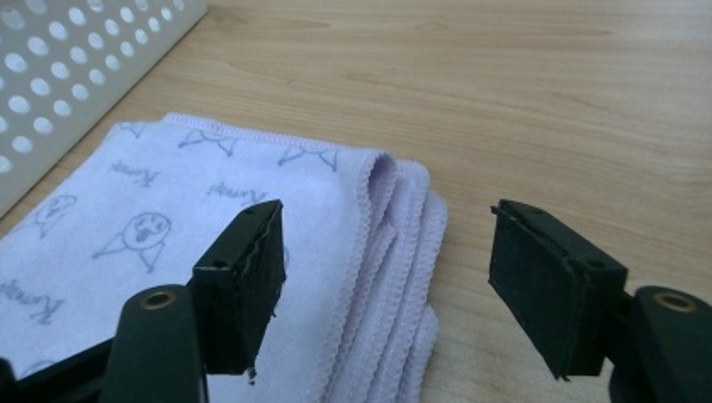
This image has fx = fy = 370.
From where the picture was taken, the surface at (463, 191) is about 16.2 cm away.
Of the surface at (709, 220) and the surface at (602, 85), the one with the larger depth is the surface at (602, 85).
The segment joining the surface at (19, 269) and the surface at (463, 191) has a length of 18.1 cm.
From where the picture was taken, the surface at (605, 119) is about 17.1 cm away.
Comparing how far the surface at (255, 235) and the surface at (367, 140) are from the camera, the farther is the surface at (367, 140).
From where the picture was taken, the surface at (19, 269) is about 14.2 cm away.
